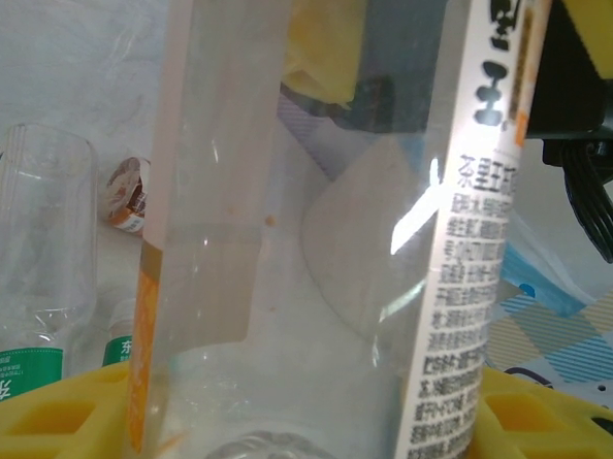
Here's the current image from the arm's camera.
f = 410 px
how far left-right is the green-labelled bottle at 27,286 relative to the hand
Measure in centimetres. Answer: 13.6 cm left
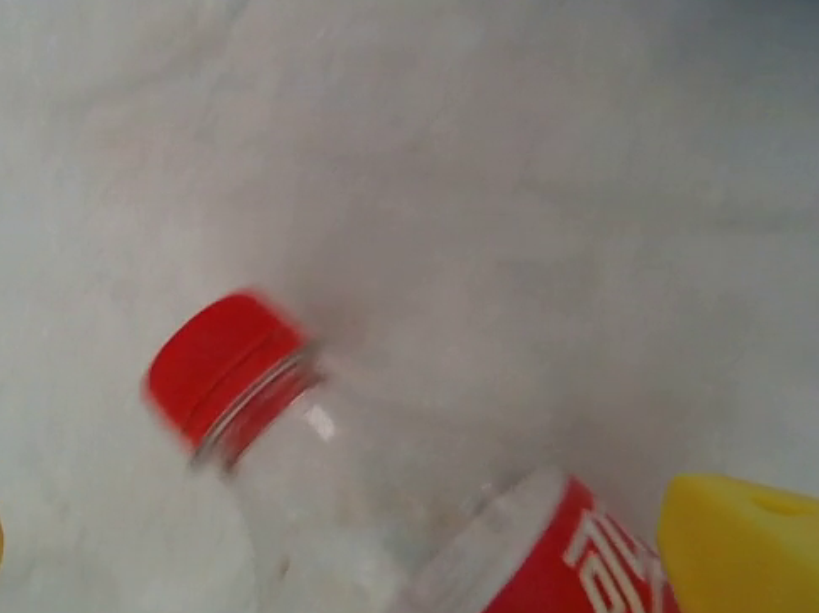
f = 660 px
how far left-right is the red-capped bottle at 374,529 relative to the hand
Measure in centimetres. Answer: 1.1 cm right
